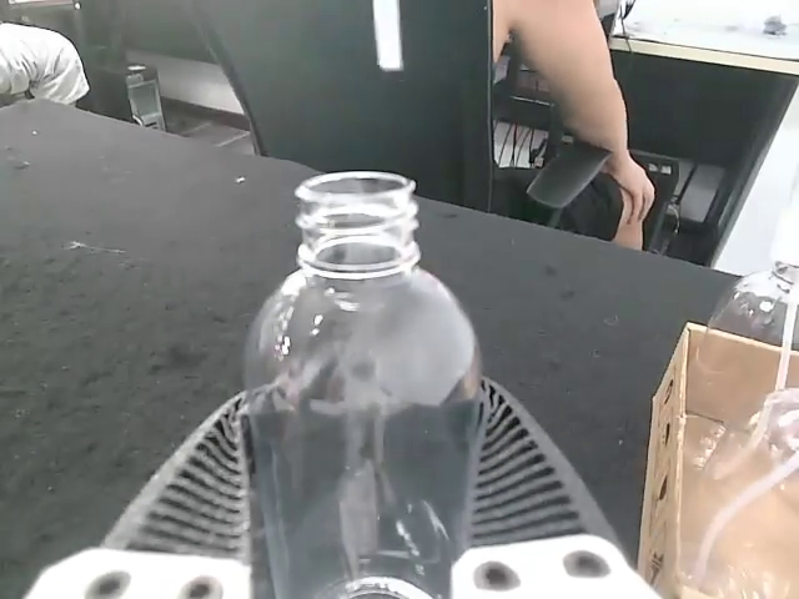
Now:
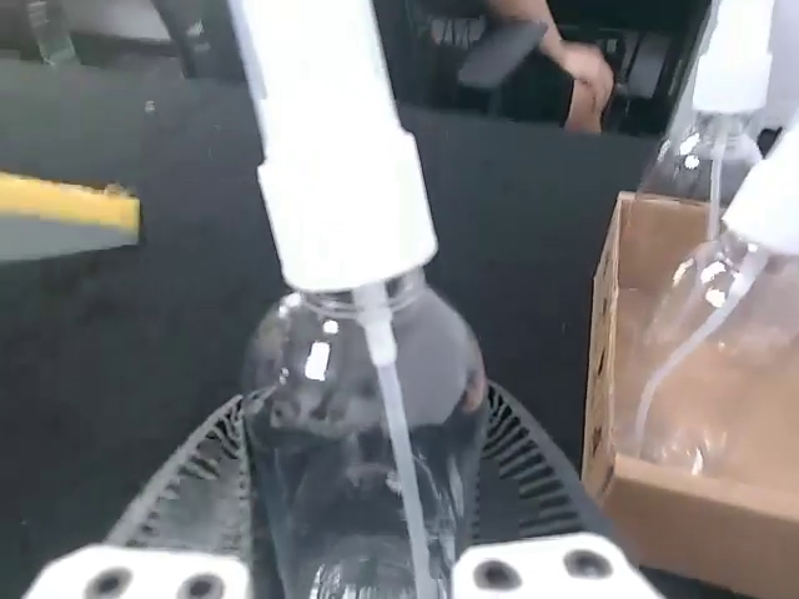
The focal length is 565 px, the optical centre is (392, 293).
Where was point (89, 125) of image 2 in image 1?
[184, 189]
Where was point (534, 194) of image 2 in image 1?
[598, 309]
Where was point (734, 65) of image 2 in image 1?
out of view
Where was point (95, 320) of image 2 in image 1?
[170, 373]
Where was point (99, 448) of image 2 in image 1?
hidden
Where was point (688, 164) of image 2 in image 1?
[763, 307]
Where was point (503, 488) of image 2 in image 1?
on the gripper
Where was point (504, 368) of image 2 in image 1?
hidden
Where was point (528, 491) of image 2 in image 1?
on the gripper
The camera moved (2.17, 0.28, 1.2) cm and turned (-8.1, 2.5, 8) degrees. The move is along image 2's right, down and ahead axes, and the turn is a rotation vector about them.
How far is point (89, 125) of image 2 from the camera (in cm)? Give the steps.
Same point in image 1: (184, 189)
Lens distortion: small
With the camera's turn undone = (184, 189) rotated by (8.1, -2.5, -8) degrees = (129, 135)
Parallax in x = 129 − 89 = 40 px
Pixels from centre = 129 − 392 = -263 px
Depth = (focal length × move right − pixels from centre × move ahead) / parallax = (565 × 2.17 − (-263) × 1.2) / 40 = (1226.05 − (-315.6)) / 40 = 1541.65 / 40 = 38.5 cm
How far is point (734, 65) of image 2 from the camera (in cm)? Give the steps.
Same point in image 1: out of view, so can't triangulate
Depth ≈ 20.1 cm
